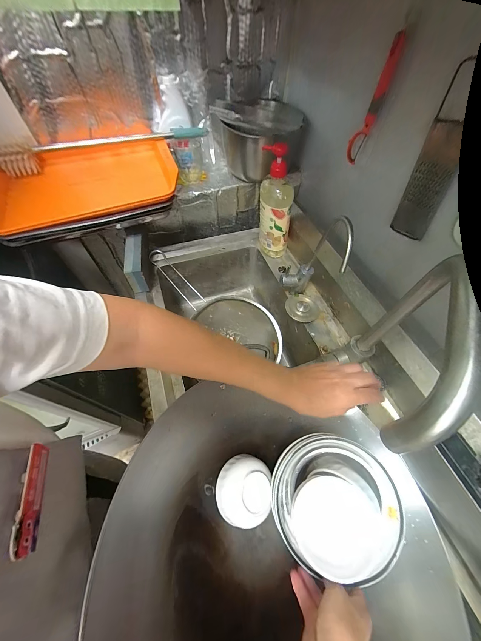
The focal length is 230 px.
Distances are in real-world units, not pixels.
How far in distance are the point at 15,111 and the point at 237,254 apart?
0.672 meters

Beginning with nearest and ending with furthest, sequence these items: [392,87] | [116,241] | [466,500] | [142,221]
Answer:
[466,500] < [392,87] < [142,221] < [116,241]

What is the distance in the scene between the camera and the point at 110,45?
24.72 inches

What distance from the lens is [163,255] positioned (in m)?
0.720

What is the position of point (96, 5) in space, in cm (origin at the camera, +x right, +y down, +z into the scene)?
(-34.9, -76.0, 55.5)

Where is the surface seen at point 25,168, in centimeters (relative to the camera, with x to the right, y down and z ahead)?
(-55.2, -39.1, 59.1)

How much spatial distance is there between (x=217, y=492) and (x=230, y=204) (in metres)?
0.797

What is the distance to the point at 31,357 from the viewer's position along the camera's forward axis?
0.173 m

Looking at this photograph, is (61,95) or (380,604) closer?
(380,604)

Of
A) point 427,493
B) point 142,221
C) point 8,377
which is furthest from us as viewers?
point 142,221

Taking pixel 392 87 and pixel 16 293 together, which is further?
pixel 392 87

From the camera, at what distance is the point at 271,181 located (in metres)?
0.565

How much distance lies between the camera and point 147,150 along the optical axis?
728 mm

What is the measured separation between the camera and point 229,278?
0.875 meters

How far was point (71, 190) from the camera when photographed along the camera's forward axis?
65.1 centimetres

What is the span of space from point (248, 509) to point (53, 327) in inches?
14.76

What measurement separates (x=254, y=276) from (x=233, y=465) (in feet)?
2.083

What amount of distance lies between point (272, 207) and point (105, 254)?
1.945 ft

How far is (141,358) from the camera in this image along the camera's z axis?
25.4 centimetres

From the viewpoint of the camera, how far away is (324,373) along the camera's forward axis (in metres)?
0.325

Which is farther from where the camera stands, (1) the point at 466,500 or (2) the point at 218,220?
(2) the point at 218,220

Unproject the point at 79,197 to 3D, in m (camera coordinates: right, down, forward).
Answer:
(-0.466, -0.356, 0.665)

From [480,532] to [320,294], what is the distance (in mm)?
509
